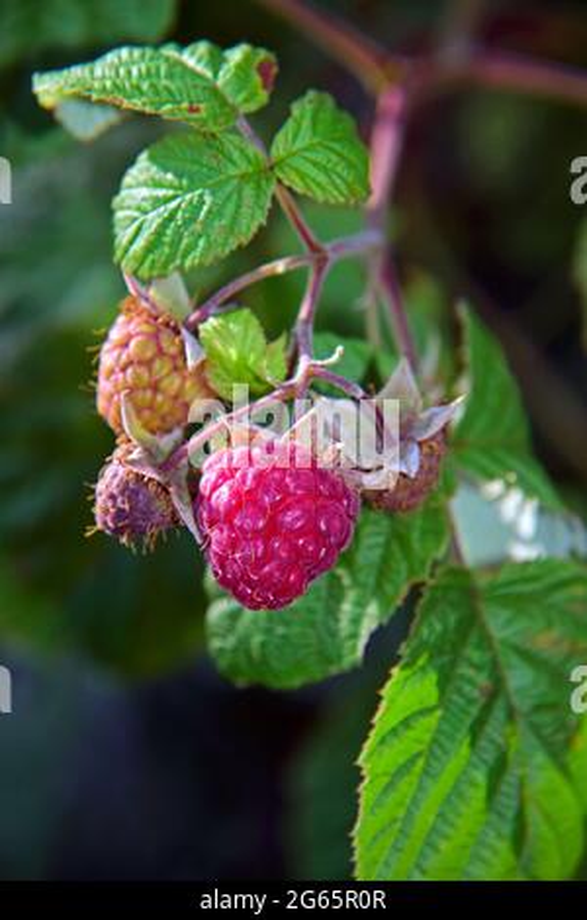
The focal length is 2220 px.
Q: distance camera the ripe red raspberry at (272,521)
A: about 25.1 cm
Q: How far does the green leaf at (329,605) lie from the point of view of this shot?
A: about 28.8 cm
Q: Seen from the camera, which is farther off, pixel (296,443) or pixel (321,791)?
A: pixel (321,791)
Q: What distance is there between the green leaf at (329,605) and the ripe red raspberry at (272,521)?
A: about 3.9 cm
